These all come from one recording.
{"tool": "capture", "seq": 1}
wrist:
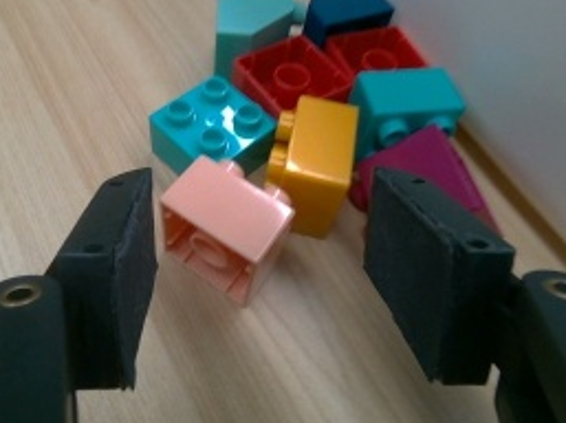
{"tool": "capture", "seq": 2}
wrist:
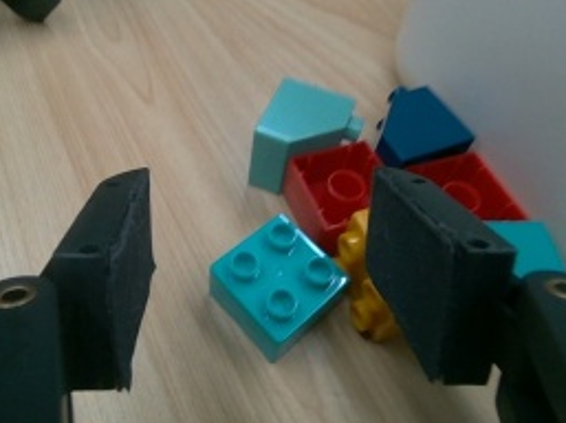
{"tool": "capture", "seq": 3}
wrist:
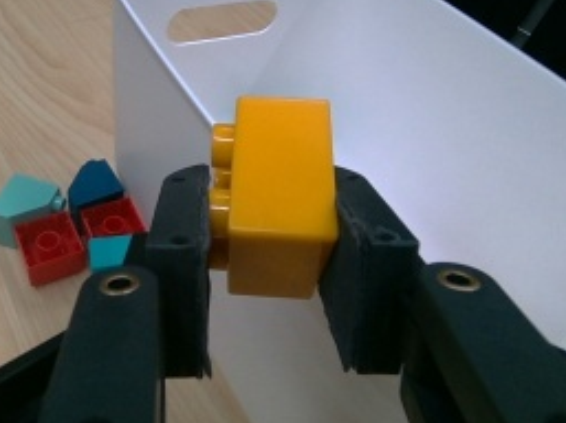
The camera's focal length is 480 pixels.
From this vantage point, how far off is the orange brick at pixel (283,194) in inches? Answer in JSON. {"result_in": 3.6}
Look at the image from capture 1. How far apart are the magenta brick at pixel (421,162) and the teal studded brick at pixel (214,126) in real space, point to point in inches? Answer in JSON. {"result_in": 2.6}
